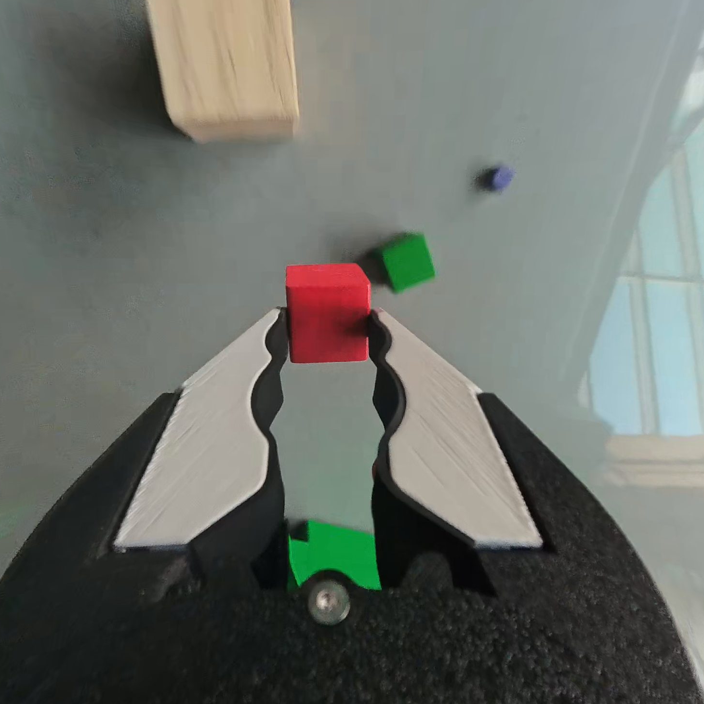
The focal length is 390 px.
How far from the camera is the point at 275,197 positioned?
0.688 ft

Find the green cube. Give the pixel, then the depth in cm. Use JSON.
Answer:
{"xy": [405, 261], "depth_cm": 21.0}

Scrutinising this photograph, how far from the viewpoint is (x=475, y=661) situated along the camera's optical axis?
0.047 meters

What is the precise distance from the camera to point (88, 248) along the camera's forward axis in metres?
0.201

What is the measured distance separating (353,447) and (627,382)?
0.209 m

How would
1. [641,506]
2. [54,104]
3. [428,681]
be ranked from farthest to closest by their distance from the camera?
[641,506], [54,104], [428,681]

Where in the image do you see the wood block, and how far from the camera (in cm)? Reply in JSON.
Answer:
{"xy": [220, 37], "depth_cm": 14.1}

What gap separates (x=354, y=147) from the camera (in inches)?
8.19

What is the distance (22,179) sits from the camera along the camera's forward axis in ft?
0.605

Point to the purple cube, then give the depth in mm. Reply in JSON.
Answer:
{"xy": [496, 177], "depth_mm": 218}

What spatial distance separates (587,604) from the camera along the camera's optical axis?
0.057 m

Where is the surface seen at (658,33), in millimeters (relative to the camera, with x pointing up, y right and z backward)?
(170, 163, -215)

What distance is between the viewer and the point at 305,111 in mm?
198

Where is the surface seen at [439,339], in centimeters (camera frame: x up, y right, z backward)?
(0.8, 5.6, -25.9)

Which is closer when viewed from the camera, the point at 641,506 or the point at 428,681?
the point at 428,681

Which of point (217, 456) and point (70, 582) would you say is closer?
point (70, 582)

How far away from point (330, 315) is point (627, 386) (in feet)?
0.884

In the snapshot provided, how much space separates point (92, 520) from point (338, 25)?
8.94 inches

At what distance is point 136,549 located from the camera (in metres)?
0.060

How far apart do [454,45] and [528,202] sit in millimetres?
93
